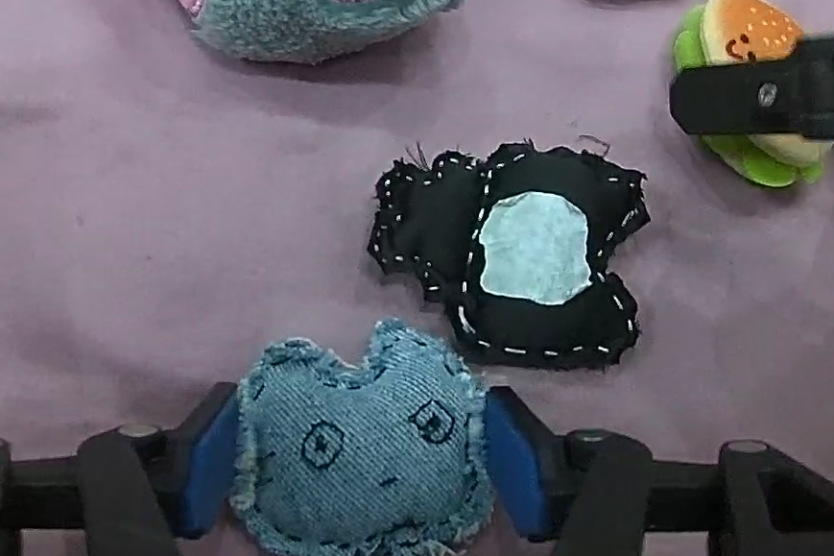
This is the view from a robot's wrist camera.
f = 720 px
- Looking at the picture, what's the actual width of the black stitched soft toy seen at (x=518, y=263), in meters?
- Approximately 0.057 meters.
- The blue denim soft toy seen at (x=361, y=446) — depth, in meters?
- Approximately 0.136 meters.
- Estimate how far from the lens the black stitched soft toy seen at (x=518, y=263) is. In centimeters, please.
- Approximately 16.0 centimeters.
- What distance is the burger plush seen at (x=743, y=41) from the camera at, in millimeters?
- Approximately 177 millimeters.
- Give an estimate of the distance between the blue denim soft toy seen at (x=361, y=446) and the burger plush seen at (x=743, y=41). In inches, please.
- Approximately 5.9 inches.
